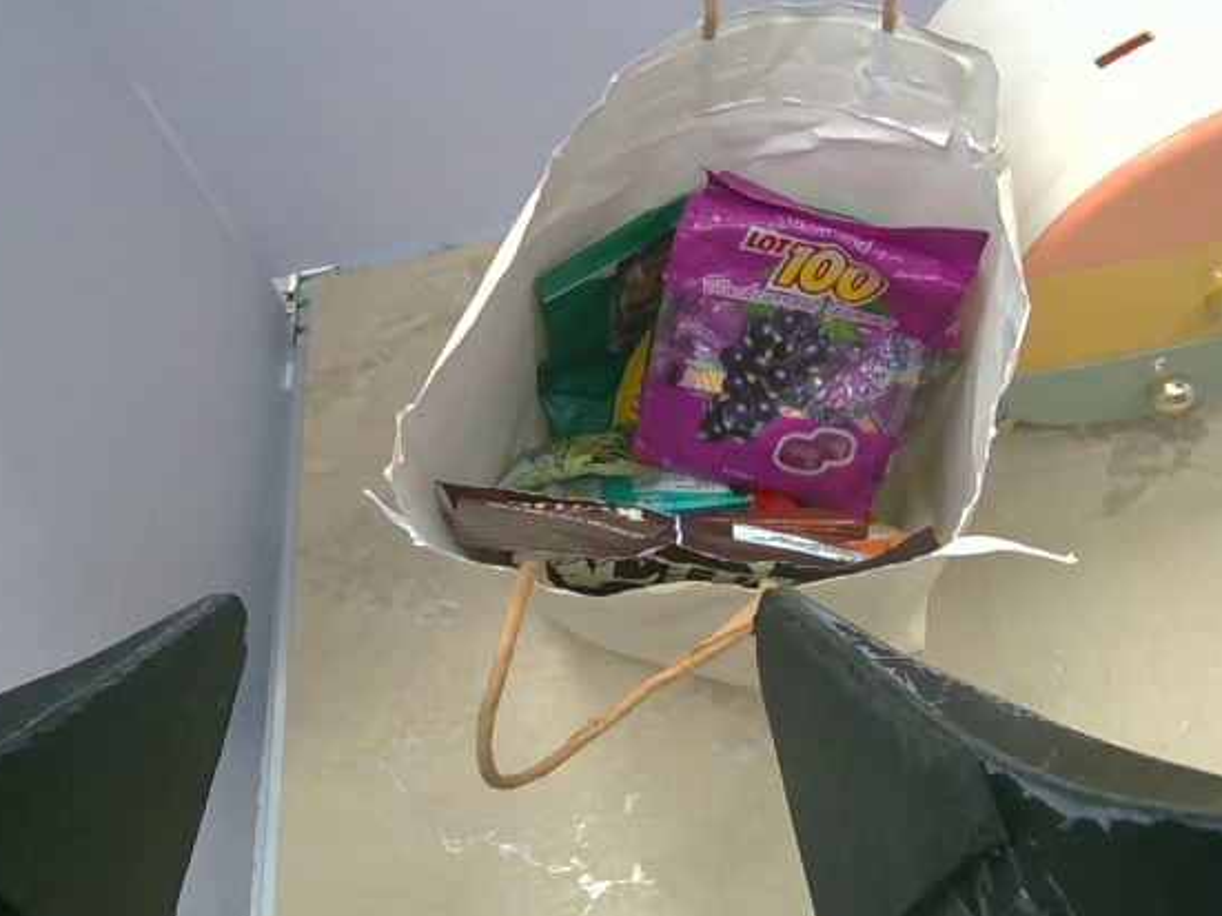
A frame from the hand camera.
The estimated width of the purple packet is 14.3 centimeters.
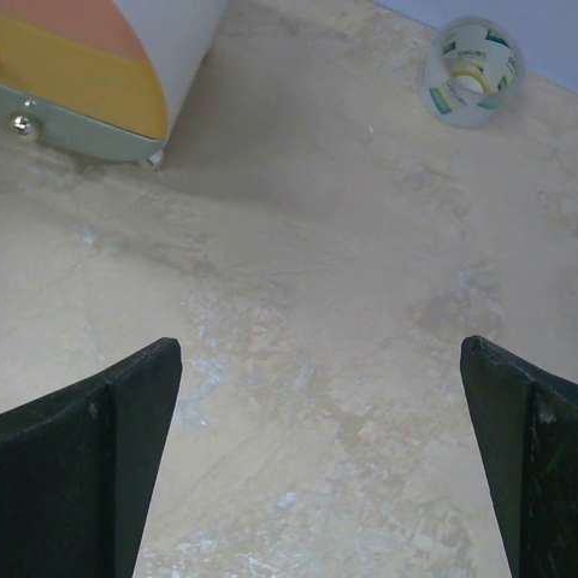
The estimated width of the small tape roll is 9.0 centimeters.
